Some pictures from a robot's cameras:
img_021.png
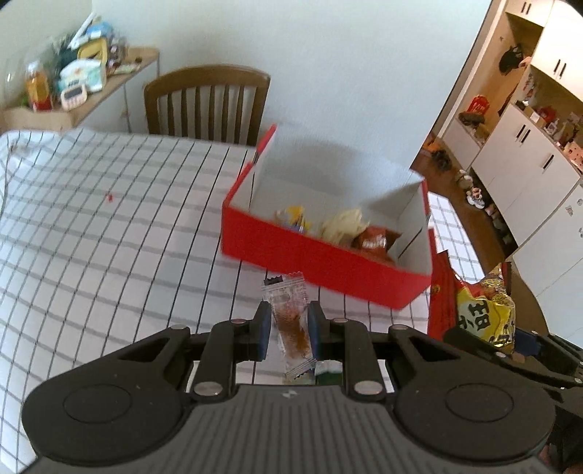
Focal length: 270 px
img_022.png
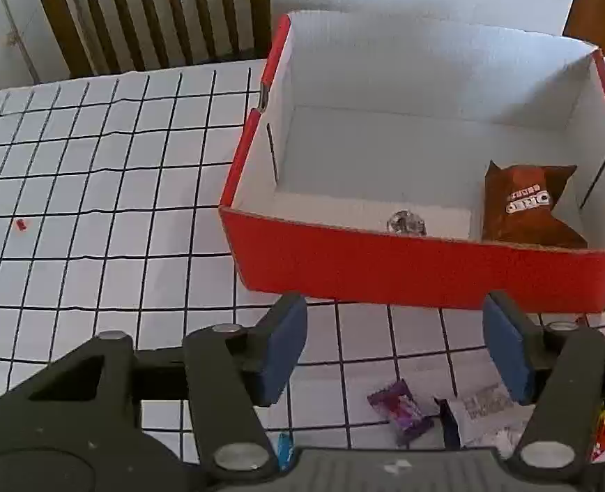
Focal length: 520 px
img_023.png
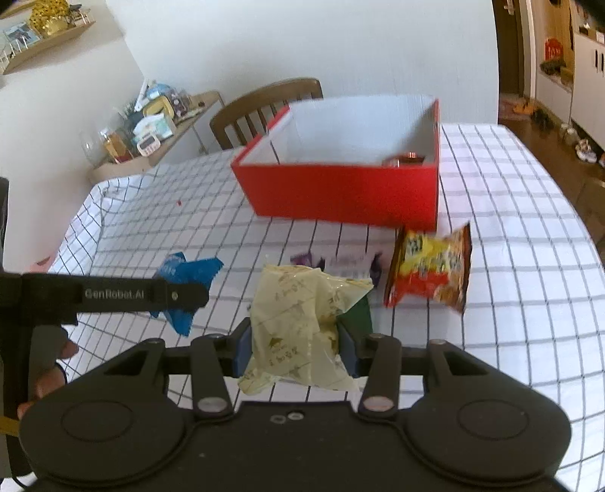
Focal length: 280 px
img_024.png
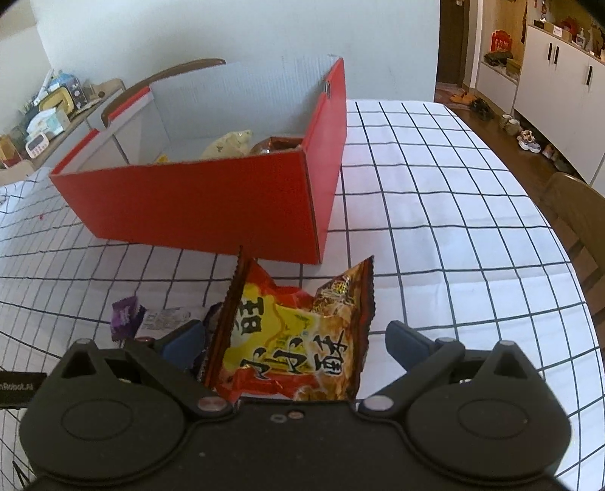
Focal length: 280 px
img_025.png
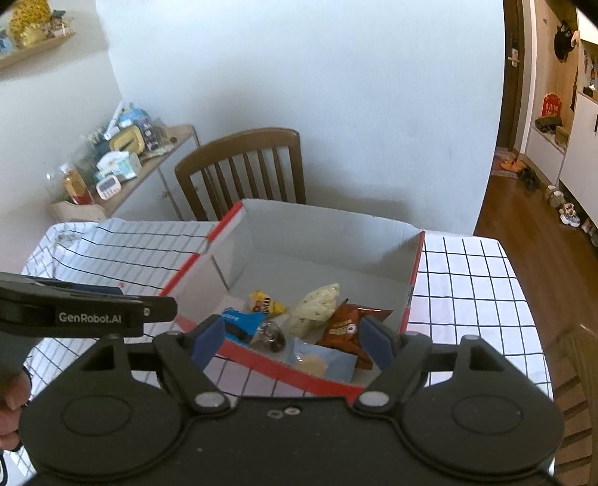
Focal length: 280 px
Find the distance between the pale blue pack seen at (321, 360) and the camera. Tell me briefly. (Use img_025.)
I'd say 296 millimeters.

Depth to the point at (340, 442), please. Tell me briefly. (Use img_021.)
Estimated at 42 millimeters.

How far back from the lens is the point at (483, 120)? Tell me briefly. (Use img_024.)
Around 1745 millimeters.

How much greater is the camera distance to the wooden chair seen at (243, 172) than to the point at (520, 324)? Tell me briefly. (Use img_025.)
Something like 696 millimeters.

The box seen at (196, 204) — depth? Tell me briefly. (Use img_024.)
I'd say 181 millimeters.

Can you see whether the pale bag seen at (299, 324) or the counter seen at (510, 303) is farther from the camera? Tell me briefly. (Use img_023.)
The more distant is the counter.

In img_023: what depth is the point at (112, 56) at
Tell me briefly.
Maybe 815 millimeters.

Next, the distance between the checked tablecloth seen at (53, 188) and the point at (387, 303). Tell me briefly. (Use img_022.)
~326 millimeters

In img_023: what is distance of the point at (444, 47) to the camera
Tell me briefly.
About 774 millimeters.

